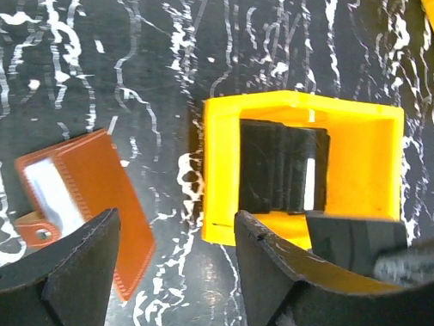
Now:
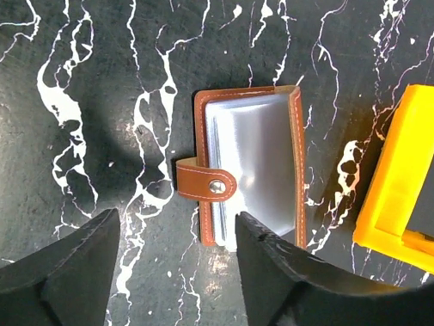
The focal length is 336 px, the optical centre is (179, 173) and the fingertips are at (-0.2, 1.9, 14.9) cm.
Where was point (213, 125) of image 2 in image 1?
[35, 182]
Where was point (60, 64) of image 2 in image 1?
out of view
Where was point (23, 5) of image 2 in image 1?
out of view
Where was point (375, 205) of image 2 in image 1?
[208, 205]
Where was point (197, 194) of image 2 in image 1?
[34, 244]
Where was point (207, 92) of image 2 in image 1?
[25, 157]
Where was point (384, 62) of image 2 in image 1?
[191, 83]
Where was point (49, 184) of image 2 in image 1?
out of view
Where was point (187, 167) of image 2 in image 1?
[19, 224]
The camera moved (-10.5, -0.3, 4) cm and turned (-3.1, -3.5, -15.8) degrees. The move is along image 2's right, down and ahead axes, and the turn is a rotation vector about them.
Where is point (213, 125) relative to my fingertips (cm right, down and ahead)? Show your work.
Match in image 1: (35, 182)
Lens distortion: small
With the camera's turn undone = (35, 182) rotated by (3.1, 3.5, 15.8) degrees = (63, 128)
Disparity in x = 63 - 213 = -150 px
Pixels from centre = 63 - 179 = -116 px
Depth = (focal length * move right - pixels from centre * move ahead) / disparity = (336 * (-10.5) - (-116) * 4) / (-150) = (-3528 - (-464)) / (-150) = -3064 / (-150) = 20.4 cm
Right of the camera = (x - centre x) * depth / focal length = (213 - 179) * 20.4 / 336 = 2.1 cm
Down from the camera = (y - centre y) * depth / focal length = (125 - 173) * 20.4 / 336 = -2.9 cm
From the fingertips = (right, down, depth) - fingertips = (2.1, -2.9, 20.4) - (-0.2, 1.9, 14.9) = (2.3, -4.8, 5.5) cm
Would closing now pinch that exact spot? no
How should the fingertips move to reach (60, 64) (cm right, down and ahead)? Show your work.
Match in image 1: out of view, so can't triangulate
Depth by eye: about 18.0 cm
Right of the camera = (x - centre x) * depth / focal length = (60 - 179) * 18.0 / 336 = -6.4 cm
Down from the camera = (y - centre y) * depth / focal length = (64 - 173) * 18.0 / 336 = -5.8 cm
From the fingertips = (right, down, depth) - fingertips = (-6.4, -5.8, 18.0) - (-0.2, 1.9, 14.9) = (-6.2, -7.7, 3.1) cm
Would closing now pinch that exact spot? no
